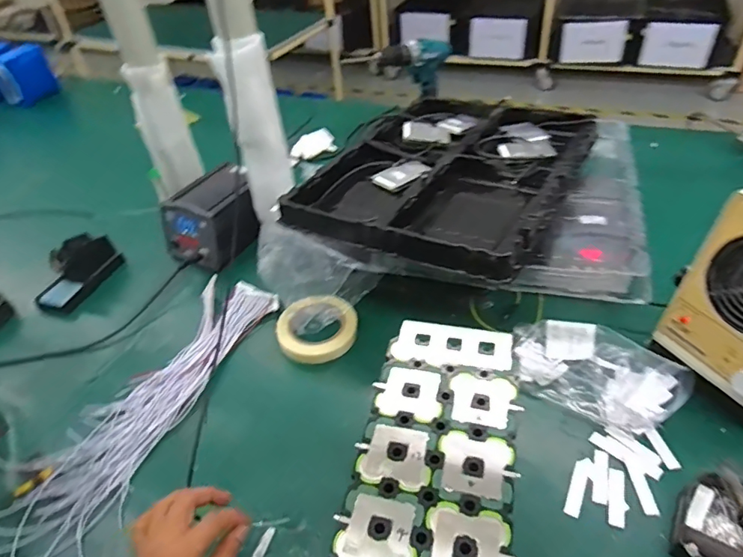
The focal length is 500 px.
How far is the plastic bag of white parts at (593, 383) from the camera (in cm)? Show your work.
Edge pixels: (513, 330), (685, 404)
Real size ≈ 24.1 cm
Size in pixels = √((685 - 513)² + (404 - 330)²) = 187 px
Distance from the camera = focal length · real size / size in pixels = 500 · 24.1 / 187 = 64.4 cm
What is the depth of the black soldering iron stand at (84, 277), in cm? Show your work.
Edge pixels: (36, 305), (108, 238)
Real size ≈ 17.5 cm
Size in pixels = √((108 - 36)² + (305 - 238)²) = 98 px
Distance from the camera = focal length · real size / size in pixels = 500 · 17.5 / 98 = 89.3 cm
